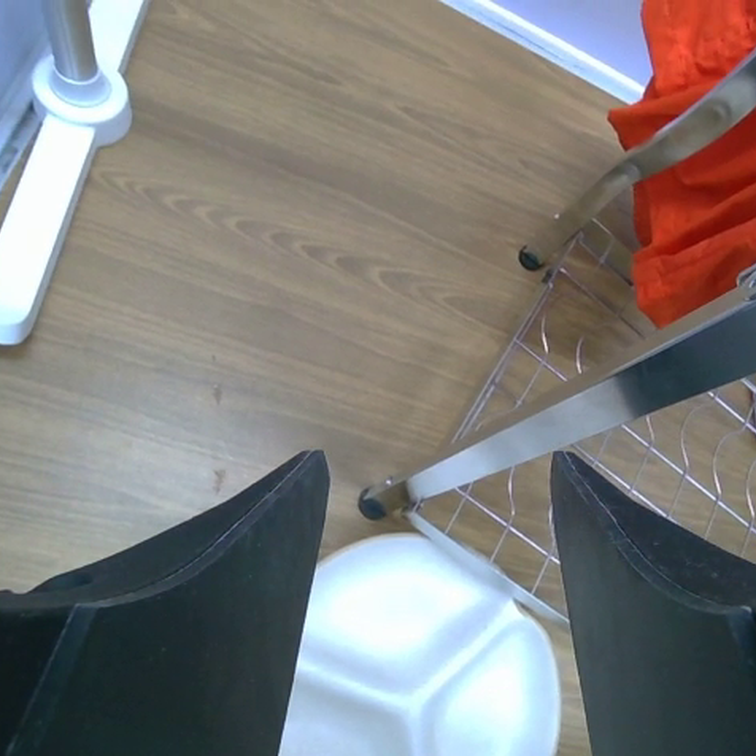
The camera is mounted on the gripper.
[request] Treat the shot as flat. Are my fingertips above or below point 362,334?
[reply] below
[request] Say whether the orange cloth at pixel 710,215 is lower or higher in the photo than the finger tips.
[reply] higher
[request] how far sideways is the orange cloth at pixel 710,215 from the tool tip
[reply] 0.175 metres right
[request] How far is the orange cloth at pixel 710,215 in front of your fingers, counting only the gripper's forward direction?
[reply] 0.278 metres
